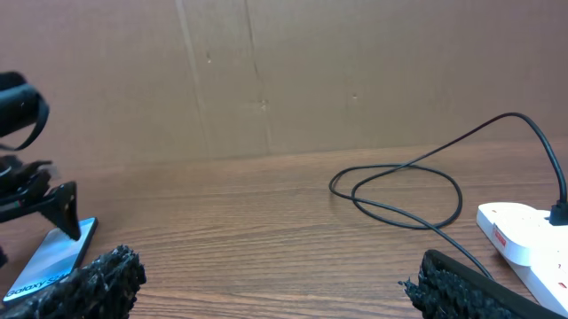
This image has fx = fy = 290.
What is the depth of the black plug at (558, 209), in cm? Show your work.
Physical size ≈ 2.2 cm
Edges: (558, 201), (558, 225)
Size in pixels = 225 − 201 = 24 px
Depth = focal length × physical size ÷ size in pixels = 290 × 2.2 ÷ 24 = 26.6 cm
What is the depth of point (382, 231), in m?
0.370
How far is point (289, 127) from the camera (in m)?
0.620
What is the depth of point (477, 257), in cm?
31.0
